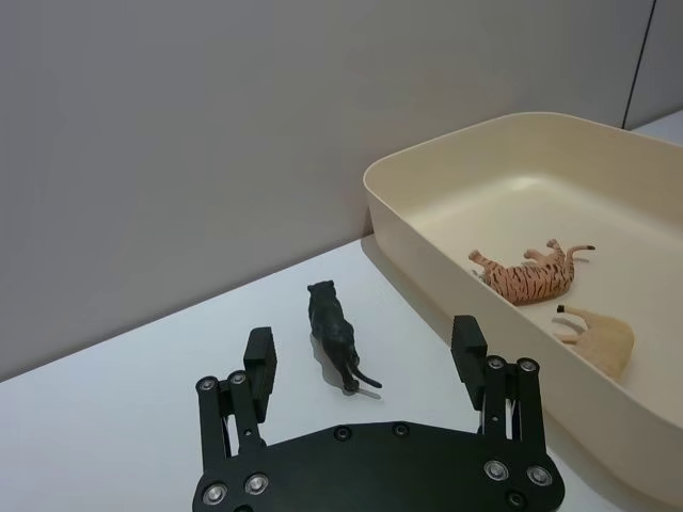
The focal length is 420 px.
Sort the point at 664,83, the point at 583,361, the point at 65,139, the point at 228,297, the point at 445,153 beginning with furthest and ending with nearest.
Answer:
the point at 664,83
the point at 445,153
the point at 228,297
the point at 65,139
the point at 583,361

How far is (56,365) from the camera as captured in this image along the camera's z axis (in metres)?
0.348

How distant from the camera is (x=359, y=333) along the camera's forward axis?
1.127ft

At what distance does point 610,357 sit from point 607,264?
0.138m

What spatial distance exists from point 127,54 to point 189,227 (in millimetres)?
138

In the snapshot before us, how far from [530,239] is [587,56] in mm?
248

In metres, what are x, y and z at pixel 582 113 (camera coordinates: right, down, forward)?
(0.302, -0.172, 0.527)

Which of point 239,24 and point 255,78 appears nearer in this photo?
point 239,24

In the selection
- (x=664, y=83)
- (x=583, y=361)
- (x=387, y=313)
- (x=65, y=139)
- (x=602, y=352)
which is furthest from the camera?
(x=664, y=83)

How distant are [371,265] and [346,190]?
0.257 ft

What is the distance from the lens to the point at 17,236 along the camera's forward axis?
0.987 feet

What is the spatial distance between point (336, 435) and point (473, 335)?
0.073 m

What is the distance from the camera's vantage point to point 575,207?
44.0 centimetres

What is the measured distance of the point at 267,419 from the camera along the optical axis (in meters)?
0.288

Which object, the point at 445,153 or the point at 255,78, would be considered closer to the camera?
the point at 255,78

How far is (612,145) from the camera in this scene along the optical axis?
0.404 m

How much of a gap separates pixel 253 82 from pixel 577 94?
1.320ft

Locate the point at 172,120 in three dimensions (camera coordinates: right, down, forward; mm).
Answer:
(-128, -97, 314)

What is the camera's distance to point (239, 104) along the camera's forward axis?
33.1 cm

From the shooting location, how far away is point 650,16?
19.45 inches

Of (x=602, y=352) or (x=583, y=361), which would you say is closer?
(x=583, y=361)

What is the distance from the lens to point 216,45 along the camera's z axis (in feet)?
0.996

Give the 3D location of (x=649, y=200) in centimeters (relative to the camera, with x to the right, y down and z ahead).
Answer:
(28.5, -4.6, 38.7)
